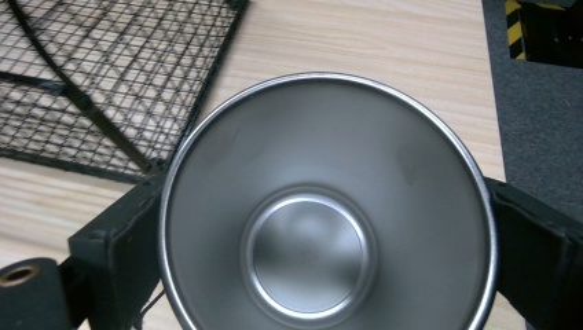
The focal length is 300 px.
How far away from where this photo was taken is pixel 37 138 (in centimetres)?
22.2

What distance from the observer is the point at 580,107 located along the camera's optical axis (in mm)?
853

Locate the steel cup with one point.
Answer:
[323, 206]

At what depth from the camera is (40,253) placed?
0.184 meters

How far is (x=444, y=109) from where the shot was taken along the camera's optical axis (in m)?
0.227

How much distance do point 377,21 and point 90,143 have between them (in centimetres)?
26.2

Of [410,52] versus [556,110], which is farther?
[556,110]

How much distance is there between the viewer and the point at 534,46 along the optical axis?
929 millimetres

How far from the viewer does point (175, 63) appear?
255mm

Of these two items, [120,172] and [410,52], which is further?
[410,52]

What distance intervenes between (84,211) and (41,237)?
0.028 meters

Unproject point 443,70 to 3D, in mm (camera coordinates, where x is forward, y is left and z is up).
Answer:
(244, -125, 77)

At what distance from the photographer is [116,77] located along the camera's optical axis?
9.92 inches

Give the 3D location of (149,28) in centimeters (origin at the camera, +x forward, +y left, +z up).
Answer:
(28.5, 13.6, 13.1)

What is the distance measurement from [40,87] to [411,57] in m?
0.250

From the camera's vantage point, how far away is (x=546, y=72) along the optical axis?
916mm

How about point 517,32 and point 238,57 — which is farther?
point 517,32

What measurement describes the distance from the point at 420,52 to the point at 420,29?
0.029 metres
